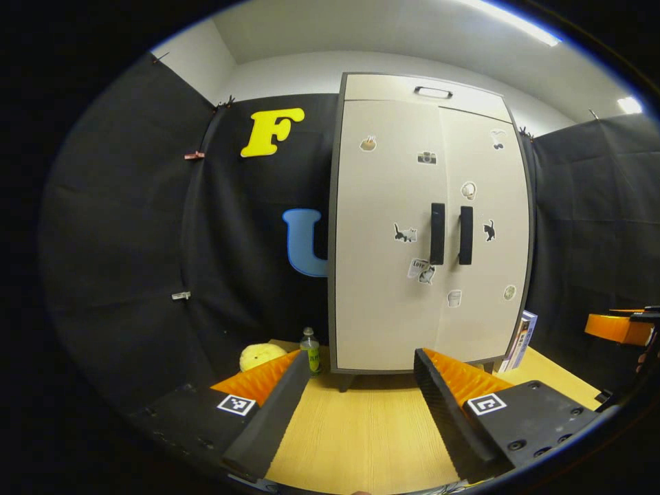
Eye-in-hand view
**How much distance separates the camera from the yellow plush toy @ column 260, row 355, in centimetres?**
It's roughly 56.8 centimetres from the lens.

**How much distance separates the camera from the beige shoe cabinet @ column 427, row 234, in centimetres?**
It's roughly 44.4 centimetres from the lens.

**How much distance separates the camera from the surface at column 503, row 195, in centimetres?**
It's roughly 40.3 centimetres from the lens.

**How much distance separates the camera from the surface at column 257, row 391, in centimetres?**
It's roughly 8.7 centimetres from the lens.

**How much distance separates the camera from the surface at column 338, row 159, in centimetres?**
It's roughly 47.4 centimetres from the lens.

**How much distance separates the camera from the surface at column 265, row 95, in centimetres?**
It's roughly 92.1 centimetres from the lens.

